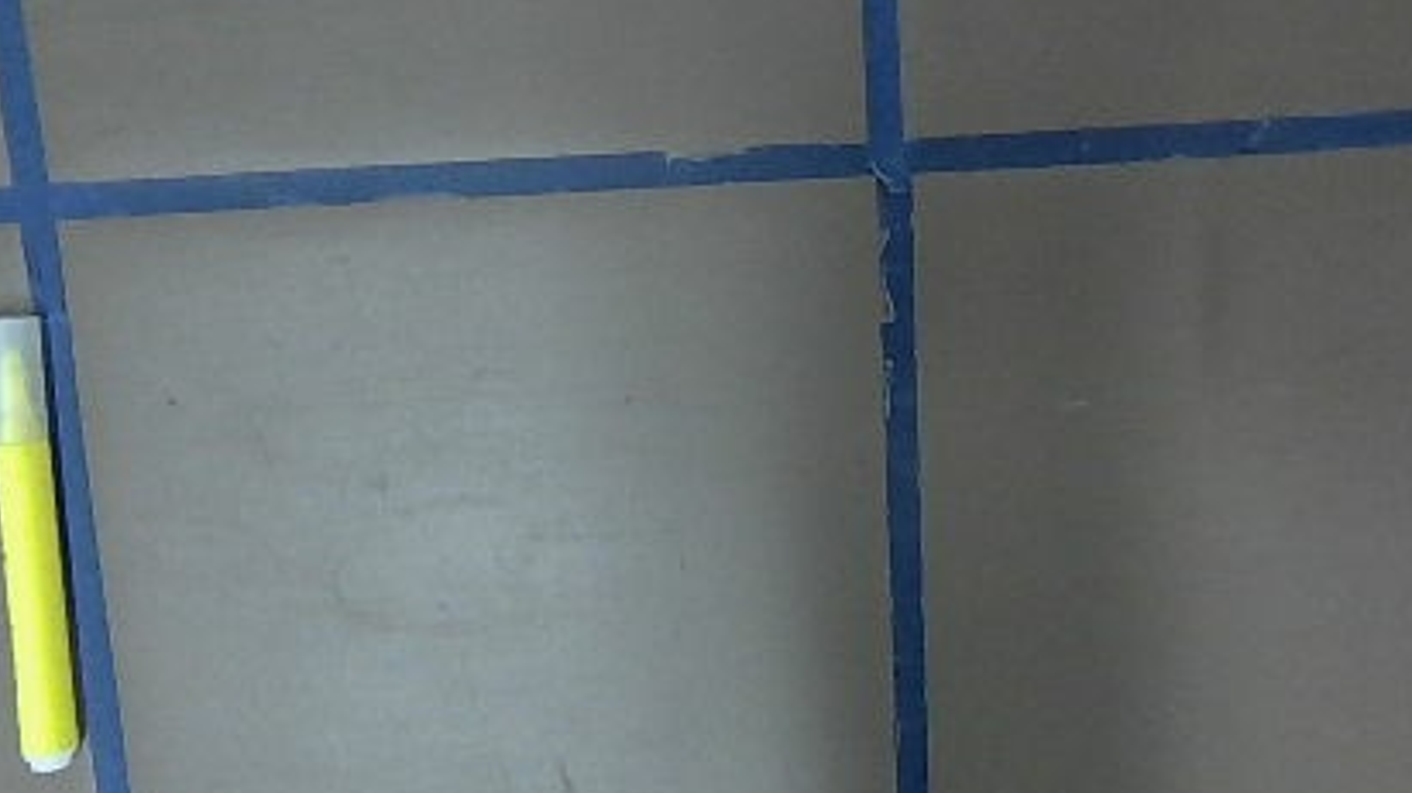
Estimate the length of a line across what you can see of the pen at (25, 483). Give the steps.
Physical size ~ 13.3 cm
Opposite edges: (9, 316), (53, 770)
Size in the image = sqrt((53 - 9)**2 + (770 - 316)**2) = 456 px
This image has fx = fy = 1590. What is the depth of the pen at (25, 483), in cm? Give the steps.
Distance = focal length * physical size / size in the image = 1590 * 13.3 / 456 = 46.4 cm
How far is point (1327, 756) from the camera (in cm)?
49.0
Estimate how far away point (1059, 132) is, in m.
0.450
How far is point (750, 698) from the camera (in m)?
0.481
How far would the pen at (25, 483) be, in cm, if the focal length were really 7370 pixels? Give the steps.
Distance = focal length * physical size / size in the image = 7370 * 13.3 / 456 = 215.0 cm
